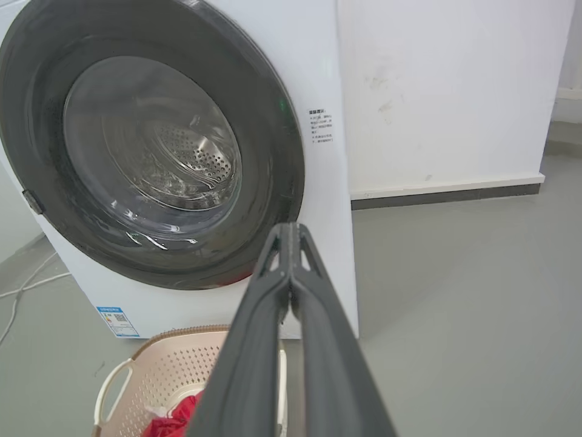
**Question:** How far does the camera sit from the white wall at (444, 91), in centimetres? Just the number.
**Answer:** 91.2

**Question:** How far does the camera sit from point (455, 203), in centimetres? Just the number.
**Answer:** 108.6

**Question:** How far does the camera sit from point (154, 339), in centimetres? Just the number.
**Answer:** 58.5

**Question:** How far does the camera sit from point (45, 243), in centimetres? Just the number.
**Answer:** 130.0

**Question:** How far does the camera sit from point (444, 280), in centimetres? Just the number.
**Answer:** 80.0

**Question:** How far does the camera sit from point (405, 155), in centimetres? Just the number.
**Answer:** 103.0

